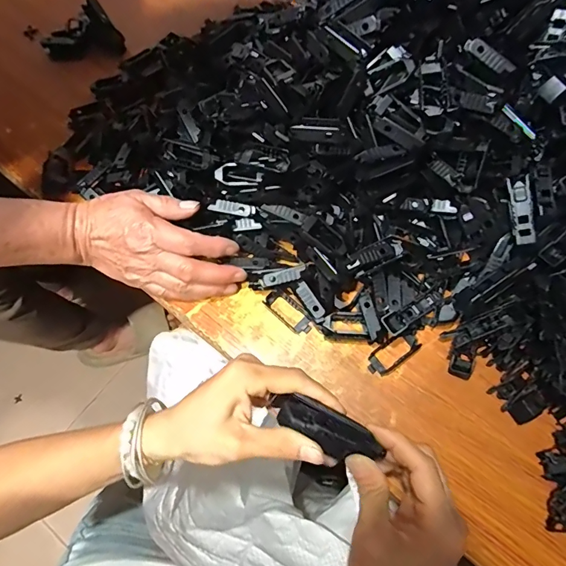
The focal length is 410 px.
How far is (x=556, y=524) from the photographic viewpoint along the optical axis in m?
0.32

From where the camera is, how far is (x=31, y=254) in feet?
1.18

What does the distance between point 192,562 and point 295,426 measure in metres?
0.19

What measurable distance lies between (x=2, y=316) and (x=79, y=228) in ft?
1.24

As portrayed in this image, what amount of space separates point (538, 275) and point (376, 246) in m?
0.15

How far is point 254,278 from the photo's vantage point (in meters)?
0.39

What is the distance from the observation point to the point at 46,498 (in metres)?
0.29

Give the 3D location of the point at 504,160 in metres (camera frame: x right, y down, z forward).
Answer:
(0.200, -0.111, 0.368)

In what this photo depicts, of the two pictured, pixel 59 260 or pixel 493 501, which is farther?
pixel 59 260

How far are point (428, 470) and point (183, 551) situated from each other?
0.24m

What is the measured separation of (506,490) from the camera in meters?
0.33

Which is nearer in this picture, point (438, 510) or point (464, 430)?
point (438, 510)

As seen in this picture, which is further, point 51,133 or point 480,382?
point 51,133

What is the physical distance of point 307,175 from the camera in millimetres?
372

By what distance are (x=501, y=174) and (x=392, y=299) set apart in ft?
0.49

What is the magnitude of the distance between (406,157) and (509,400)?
225 millimetres

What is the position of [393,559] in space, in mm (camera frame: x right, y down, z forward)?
(62, 155, 228)

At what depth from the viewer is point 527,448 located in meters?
0.34

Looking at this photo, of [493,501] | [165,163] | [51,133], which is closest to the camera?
[493,501]

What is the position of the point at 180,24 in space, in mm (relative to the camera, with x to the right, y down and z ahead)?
(-144, -364, 573)

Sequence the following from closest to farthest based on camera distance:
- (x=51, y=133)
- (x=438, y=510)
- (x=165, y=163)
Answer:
(x=438, y=510)
(x=165, y=163)
(x=51, y=133)

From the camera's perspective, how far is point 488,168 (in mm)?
376

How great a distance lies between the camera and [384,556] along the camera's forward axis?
229mm
